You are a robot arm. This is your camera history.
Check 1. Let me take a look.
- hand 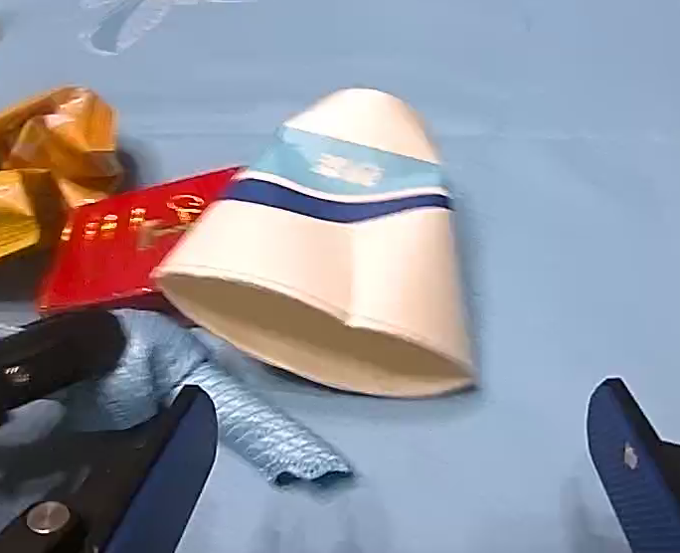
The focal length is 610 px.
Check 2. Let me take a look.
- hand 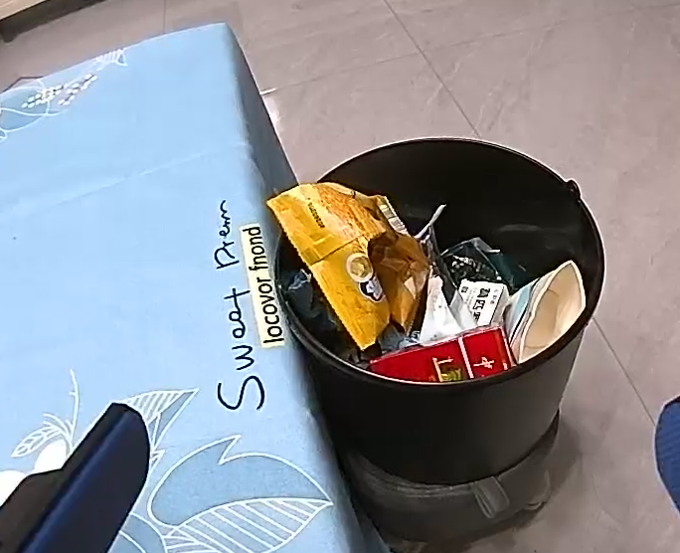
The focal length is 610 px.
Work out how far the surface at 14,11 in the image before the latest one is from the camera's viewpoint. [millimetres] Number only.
508
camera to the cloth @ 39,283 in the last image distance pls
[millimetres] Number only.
459
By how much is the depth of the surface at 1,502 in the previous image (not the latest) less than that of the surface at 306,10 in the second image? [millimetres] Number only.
1351
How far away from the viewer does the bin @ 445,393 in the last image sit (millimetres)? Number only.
338
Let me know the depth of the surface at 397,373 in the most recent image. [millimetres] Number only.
402
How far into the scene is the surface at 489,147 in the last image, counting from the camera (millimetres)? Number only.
454
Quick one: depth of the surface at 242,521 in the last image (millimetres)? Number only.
320
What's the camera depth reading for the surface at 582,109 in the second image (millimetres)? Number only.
1117
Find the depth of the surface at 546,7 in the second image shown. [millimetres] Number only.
1382
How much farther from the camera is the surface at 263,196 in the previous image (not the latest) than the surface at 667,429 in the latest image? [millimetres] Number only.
75
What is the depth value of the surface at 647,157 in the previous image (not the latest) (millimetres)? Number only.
220
